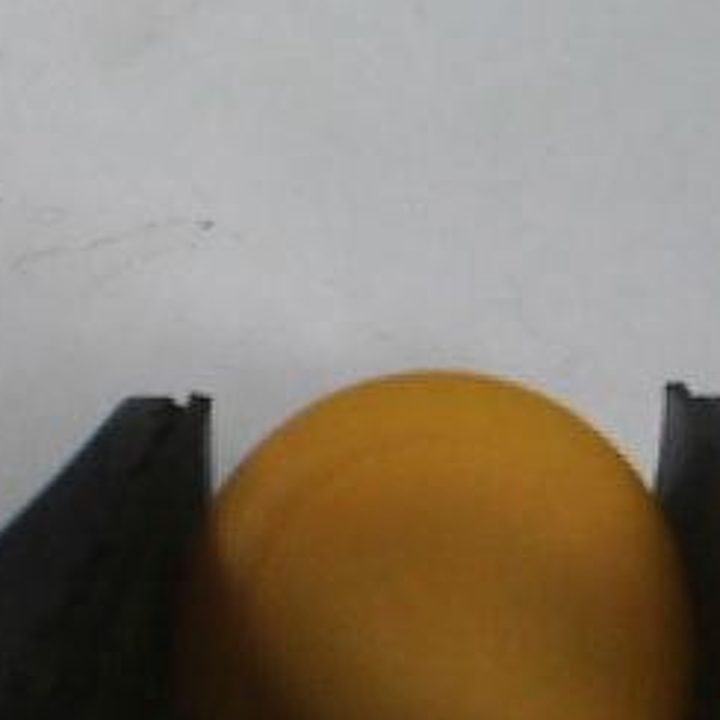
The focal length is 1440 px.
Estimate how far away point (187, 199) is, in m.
0.19
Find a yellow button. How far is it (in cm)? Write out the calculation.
Position in the image: (438, 618)
Edge pixels: (181, 650), (689, 650)
Size in the image = 689 − 181 = 508 px
Real size ≈ 3.7 cm
Distance = focal length × real size / size in the image = 1440 × 3.7 / 508 = 10.5 cm
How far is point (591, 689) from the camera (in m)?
0.10
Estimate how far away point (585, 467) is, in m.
0.11
